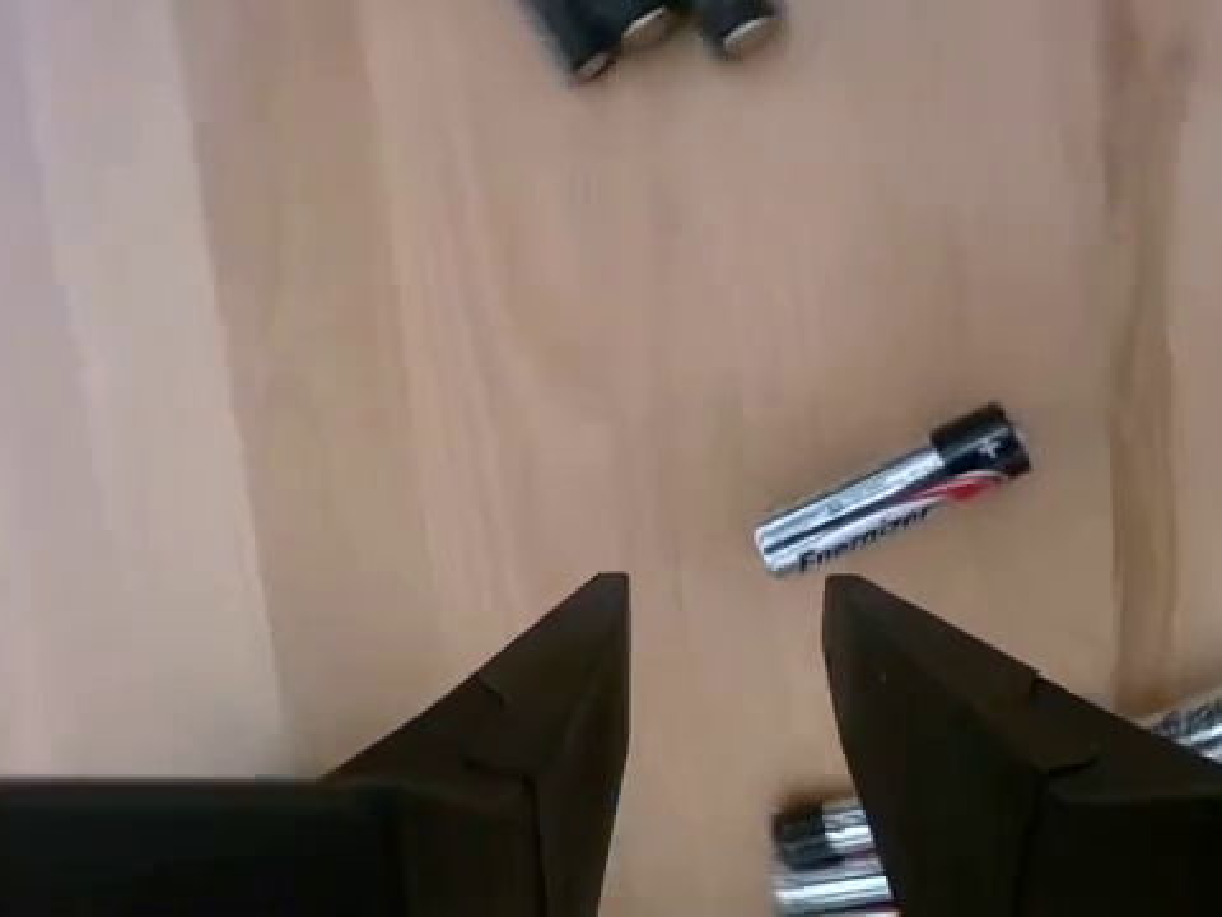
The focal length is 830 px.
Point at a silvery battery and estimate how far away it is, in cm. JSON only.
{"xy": [892, 497], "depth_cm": 14.7}
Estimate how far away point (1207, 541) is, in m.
0.142
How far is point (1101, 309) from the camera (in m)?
0.142
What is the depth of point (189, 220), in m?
0.192
